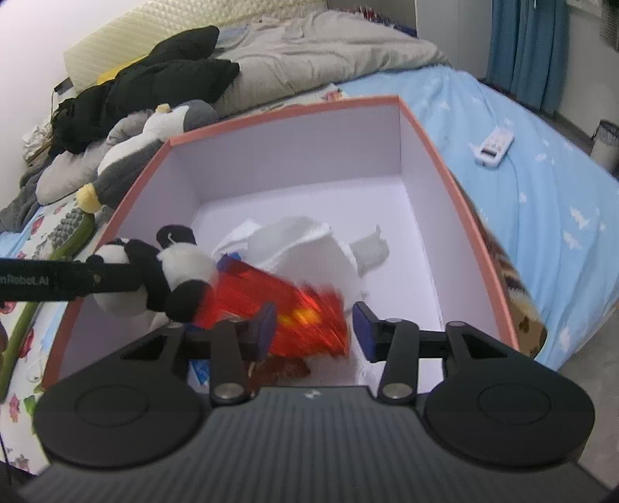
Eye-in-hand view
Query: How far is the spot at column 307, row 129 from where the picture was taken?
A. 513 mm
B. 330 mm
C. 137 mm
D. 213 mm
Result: B
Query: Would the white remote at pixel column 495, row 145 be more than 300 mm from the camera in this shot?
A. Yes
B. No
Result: A
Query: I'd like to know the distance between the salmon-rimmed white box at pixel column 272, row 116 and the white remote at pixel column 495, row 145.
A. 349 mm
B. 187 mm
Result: A
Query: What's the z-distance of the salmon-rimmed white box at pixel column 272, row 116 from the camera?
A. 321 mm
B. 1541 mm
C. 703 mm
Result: A
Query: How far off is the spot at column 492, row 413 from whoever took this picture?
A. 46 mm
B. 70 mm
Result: A
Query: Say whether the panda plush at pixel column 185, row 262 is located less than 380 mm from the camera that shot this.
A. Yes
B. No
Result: A
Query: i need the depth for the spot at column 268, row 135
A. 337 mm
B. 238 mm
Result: A
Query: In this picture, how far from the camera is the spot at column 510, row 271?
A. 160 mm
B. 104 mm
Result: A
